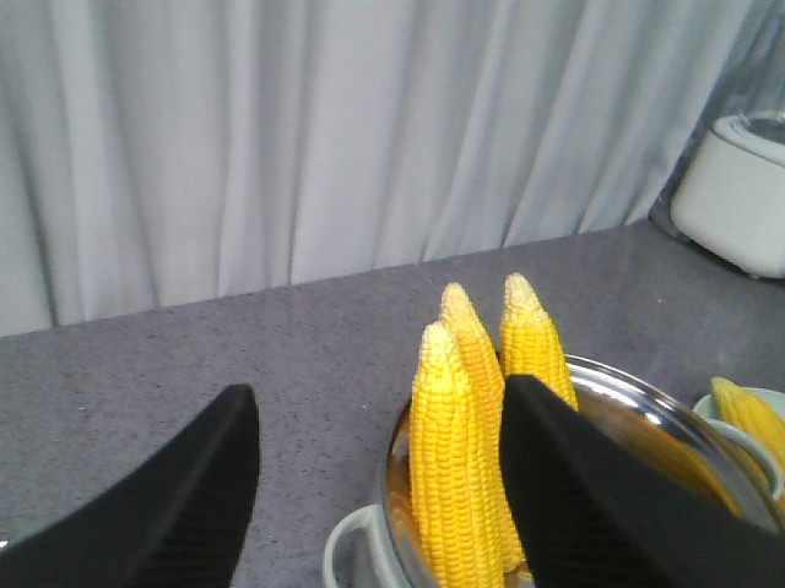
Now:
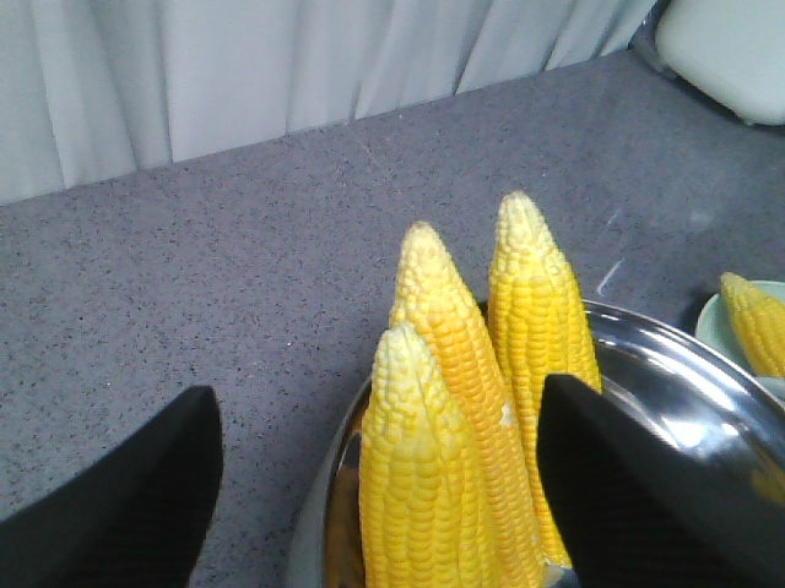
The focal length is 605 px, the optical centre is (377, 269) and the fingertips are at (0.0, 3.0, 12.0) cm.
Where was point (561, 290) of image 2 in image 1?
[543, 332]
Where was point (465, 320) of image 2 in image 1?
[478, 338]
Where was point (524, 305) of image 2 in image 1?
[520, 340]
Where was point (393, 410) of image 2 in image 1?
[430, 367]
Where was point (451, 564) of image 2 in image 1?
[462, 466]
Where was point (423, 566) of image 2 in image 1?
[445, 465]
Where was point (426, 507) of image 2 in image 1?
[446, 424]
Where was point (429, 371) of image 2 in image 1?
[452, 346]
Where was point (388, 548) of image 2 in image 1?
[424, 455]
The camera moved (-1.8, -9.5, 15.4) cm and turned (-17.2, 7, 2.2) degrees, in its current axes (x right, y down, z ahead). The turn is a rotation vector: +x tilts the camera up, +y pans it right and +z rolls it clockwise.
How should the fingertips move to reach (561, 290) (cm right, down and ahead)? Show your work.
In image 1: (543, 332)
Lens distortion: small
With the camera's turn undone = (543, 332) rotated by (17.2, -7, -2.2) degrees = (466, 144)
Disparity in y = 144 - 290 = -146 px
Pixels from centre = 144 - 269 = -125 px
Depth = (focal length × move down - pixels from centre × move ahead) / disparity = (605 × (-9.5) - (-125) × 15.4) / (-146) = (-5747.5 - (-1925)) / (-146) = -3822.5 / (-146) = 26.2 cm
Right of the camera = (x - centre x) × depth / focal length = (561 - 377) × 26.2 / 605 = 8.0 cm
Down from the camera = (y - centre y) × depth / focal length = (290 - 269) × 26.2 / 605 = 0.9 cm
From the fingertips = (right, down, depth) - fingertips = (8.0, 0.9, 26.2) - (0.0, 3.0, 12.0) = (8.0, -2.1, 14.2) cm
If I closed now, would that point be between the fingertips? no
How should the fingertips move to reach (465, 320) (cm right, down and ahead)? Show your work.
In image 1: (478, 338)
Lens distortion: small
With the camera's turn undone = (478, 338) rotated by (17.2, -7, -2.2) degrees = (402, 152)
Disparity in y = 152 - 320 = -168 px
Pixels from centre = 152 - 269 = -117 px
Depth = (focal length × move down - pixels from centre × move ahead) / disparity = (605 × (-9.5) - (-117) × 15.4) / (-168) = (-5747.5 - (-1801.8)) / (-168) = -3945.7 / (-168) = 23.5 cm
Right of the camera = (x - centre x) × depth / focal length = (465 - 377) × 23.5 / 605 = 3.4 cm
Down from the camera = (y - centre y) × depth / focal length = (320 - 269) × 23.5 / 605 = 2.0 cm
From the fingertips = (right, down, depth) - fingertips = (3.4, 2.0, 23.5) - (0.0, 3.0, 12.0) = (3.4, -1.0, 11.5) cm
If I closed now, would that point be between the fingertips? no
